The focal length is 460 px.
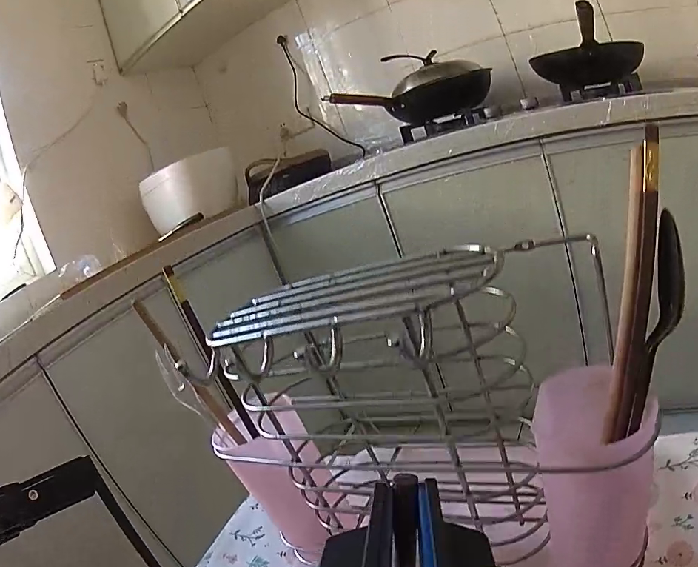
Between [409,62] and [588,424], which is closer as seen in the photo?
[588,424]

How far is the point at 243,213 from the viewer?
1227 mm

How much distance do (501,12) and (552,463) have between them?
1.509m

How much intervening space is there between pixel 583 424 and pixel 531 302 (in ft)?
2.876

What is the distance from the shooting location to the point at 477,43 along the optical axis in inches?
52.25

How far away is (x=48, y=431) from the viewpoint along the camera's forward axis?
2.259 feet

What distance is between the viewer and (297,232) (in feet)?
4.050

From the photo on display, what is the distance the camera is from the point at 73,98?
4.476 ft

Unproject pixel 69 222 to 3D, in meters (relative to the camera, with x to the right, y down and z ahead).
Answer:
(-0.929, -0.251, 1.319)

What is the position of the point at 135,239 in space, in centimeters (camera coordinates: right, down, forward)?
(-76.4, -18.8, 152.1)

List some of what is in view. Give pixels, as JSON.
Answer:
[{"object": "wire rack", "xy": [380, 351]}]

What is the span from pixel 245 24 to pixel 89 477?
6.195 ft

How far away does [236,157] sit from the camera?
76.19 inches

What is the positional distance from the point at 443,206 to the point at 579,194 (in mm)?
305

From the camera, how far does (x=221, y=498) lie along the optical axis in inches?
38.55

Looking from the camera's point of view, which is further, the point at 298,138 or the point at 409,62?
the point at 298,138

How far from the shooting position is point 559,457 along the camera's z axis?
0.162 meters

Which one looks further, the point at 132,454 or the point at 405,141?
the point at 405,141
